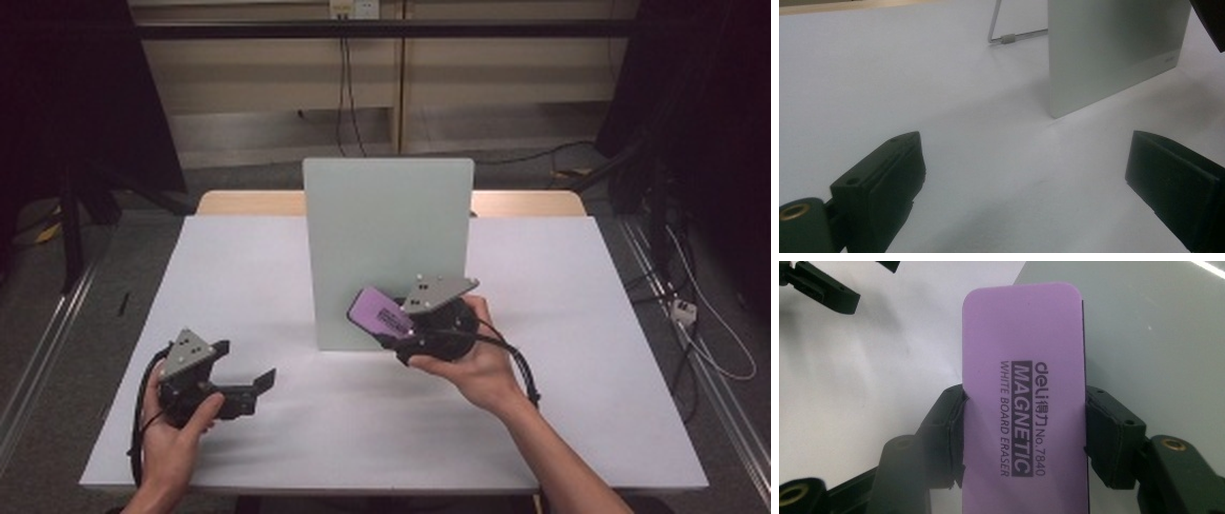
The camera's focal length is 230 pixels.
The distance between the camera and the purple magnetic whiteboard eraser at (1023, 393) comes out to 8.2 centimetres.
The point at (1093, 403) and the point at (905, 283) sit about 33.2 centimetres from each other.
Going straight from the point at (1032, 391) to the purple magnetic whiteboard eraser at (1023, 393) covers 0.3 centimetres.
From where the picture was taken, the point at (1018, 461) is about 8.0 centimetres away.
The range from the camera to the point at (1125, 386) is 12.2 centimetres.
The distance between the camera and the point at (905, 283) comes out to 32.1 centimetres.
